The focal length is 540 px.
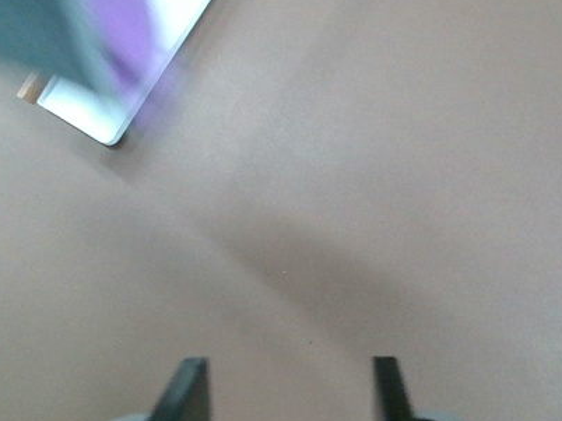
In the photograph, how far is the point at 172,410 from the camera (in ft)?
0.434

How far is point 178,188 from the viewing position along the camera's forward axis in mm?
494

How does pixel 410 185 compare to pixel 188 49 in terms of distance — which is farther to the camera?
pixel 188 49

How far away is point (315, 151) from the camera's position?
1.535 ft

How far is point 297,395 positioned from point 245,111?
0.247 meters

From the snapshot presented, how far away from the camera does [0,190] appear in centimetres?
54.3

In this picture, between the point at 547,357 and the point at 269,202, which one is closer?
the point at 547,357

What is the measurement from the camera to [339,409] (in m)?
0.422

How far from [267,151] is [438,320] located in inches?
7.96

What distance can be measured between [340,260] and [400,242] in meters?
0.051

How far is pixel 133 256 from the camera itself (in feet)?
1.613

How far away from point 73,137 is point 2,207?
0.095m

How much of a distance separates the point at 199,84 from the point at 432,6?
0.226 meters

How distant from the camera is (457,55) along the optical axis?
452mm

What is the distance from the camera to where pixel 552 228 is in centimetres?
40.6

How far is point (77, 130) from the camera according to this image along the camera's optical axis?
534 mm

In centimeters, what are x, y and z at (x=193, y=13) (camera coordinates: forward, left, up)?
(52.2, 8.4, 19.1)

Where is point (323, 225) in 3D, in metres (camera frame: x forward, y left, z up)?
(0.453, -0.036, -0.012)

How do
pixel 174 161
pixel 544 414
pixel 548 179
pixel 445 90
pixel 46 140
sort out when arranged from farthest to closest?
pixel 46 140 → pixel 174 161 → pixel 445 90 → pixel 548 179 → pixel 544 414

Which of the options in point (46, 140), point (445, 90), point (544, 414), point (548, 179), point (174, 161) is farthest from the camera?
point (46, 140)

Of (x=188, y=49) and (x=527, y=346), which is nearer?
(x=527, y=346)

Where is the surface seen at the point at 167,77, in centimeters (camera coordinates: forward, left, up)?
(52.1, 10.8, 12.7)

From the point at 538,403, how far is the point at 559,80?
0.841 ft
